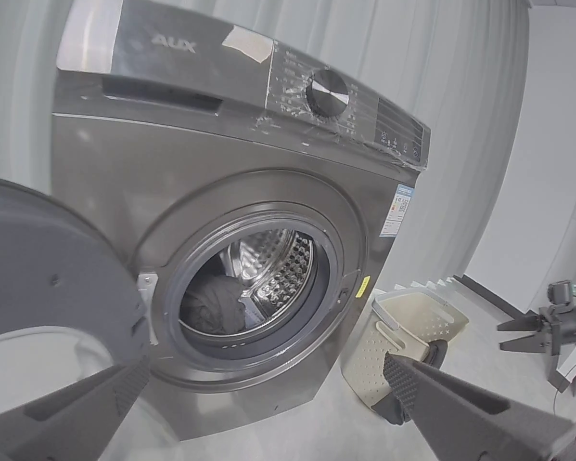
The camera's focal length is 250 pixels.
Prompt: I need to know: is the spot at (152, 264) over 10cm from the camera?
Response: yes

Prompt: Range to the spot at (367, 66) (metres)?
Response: 0.876m or so.

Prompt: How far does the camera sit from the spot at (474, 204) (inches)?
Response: Maybe 70.0in.

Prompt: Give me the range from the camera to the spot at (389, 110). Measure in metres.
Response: The camera is 0.379m from the spot at (389, 110).

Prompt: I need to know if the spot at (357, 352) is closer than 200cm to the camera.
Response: yes

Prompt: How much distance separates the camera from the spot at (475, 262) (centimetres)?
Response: 215.8cm, roughly.

